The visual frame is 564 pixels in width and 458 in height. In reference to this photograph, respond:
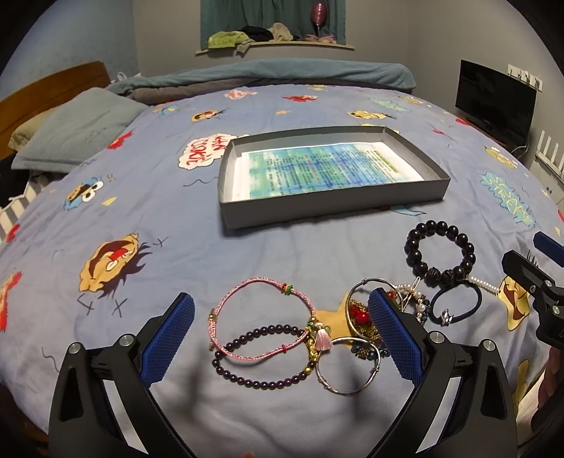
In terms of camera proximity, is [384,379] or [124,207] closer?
[384,379]

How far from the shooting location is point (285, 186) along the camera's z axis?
0.28m

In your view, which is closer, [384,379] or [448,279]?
[384,379]

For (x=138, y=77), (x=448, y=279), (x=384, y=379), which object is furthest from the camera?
(x=138, y=77)

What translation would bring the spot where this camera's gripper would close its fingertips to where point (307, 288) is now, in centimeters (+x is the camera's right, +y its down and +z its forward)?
(2.1, 1.1, 4.4)

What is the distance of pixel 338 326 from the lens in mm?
152

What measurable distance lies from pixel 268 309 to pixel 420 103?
113.2 cm

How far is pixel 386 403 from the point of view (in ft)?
0.35

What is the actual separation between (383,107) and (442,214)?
594 mm

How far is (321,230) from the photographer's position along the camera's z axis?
22.1 centimetres

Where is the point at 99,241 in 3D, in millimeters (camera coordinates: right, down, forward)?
(-254, 12, 223)

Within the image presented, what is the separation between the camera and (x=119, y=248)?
21.1 cm

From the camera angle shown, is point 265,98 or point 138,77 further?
point 138,77

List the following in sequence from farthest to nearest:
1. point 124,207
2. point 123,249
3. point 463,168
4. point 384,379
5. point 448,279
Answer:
point 463,168
point 124,207
point 123,249
point 448,279
point 384,379

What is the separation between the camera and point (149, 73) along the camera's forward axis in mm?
1480

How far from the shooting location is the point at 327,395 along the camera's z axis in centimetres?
11.9

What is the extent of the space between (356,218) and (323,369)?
0.16 metres

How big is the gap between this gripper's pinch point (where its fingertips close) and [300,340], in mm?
46

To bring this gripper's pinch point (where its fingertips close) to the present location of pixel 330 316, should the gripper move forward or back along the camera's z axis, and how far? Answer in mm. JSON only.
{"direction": "forward", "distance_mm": 26}

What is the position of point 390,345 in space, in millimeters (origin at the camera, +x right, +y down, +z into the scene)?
(48, 50, 78)

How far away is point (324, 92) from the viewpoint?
768 mm

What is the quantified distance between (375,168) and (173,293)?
0.32m

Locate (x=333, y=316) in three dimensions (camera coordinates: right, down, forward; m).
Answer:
(0.040, 0.065, 0.157)

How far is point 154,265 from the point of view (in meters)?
0.19

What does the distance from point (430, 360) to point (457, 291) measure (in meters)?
0.15

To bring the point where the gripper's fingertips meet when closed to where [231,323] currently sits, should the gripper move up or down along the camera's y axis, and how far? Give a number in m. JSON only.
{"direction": "down", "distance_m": 0.035}

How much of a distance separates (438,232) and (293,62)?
117.1cm
